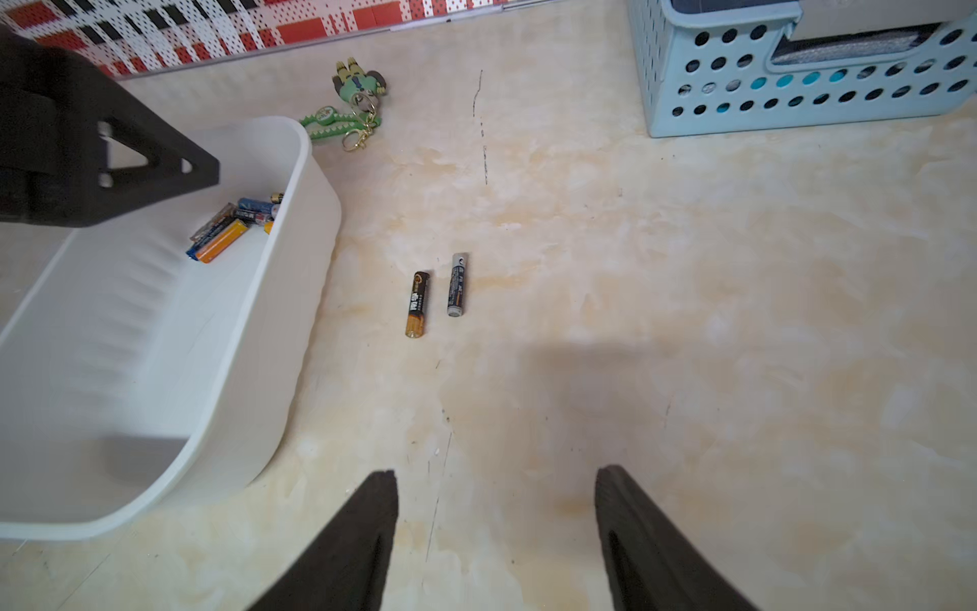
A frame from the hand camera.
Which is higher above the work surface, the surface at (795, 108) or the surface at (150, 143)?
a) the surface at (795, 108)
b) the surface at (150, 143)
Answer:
b) the surface at (150, 143)
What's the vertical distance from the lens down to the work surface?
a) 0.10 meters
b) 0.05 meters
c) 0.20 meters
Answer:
c) 0.20 meters
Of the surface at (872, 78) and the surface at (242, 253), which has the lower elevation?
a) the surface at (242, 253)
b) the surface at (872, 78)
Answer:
a) the surface at (242, 253)
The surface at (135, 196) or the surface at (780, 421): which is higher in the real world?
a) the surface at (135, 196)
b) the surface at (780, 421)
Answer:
a) the surface at (135, 196)
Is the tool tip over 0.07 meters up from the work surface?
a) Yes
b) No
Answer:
a) Yes
